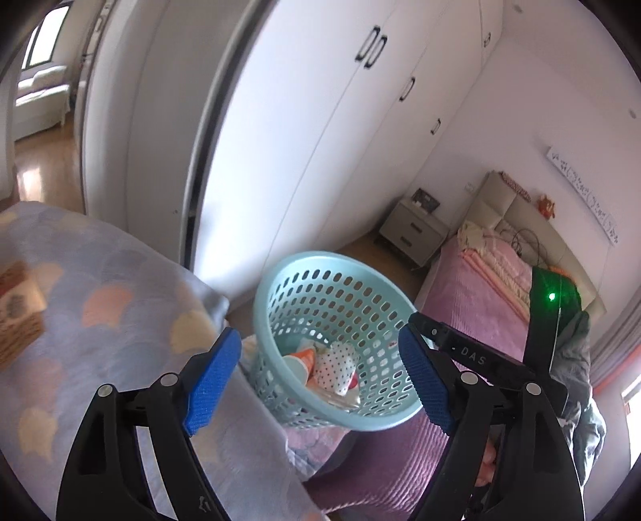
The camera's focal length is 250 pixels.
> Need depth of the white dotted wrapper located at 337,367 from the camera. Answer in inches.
14.3
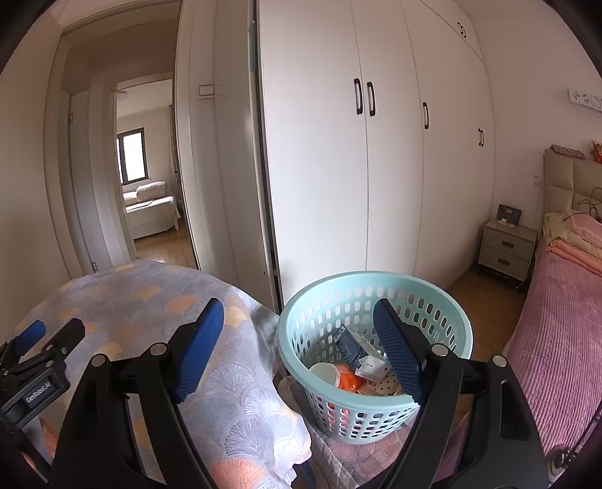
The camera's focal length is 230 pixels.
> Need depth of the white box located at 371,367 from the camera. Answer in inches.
11.5
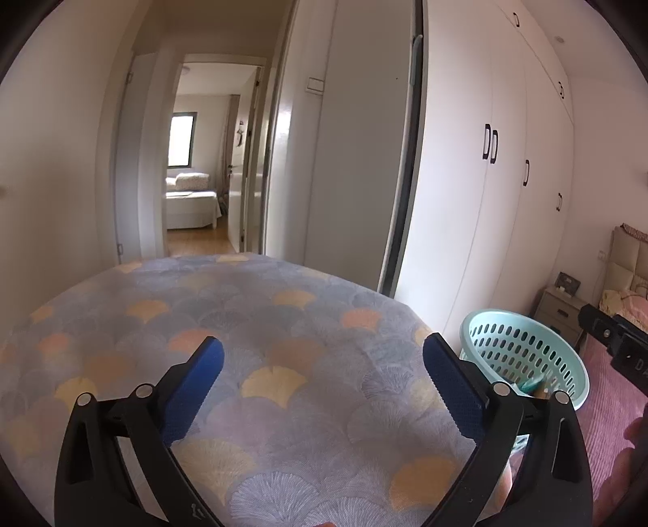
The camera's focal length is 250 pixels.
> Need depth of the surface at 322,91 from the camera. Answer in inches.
34.2
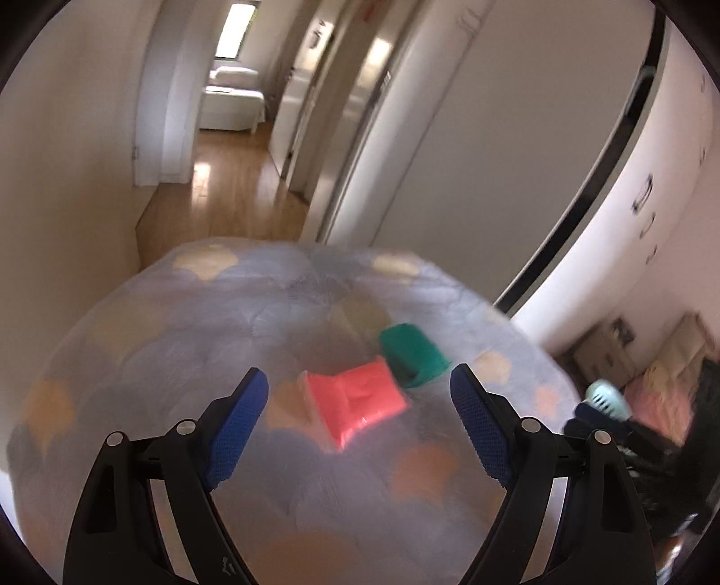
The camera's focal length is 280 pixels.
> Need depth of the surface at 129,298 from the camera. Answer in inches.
6.4
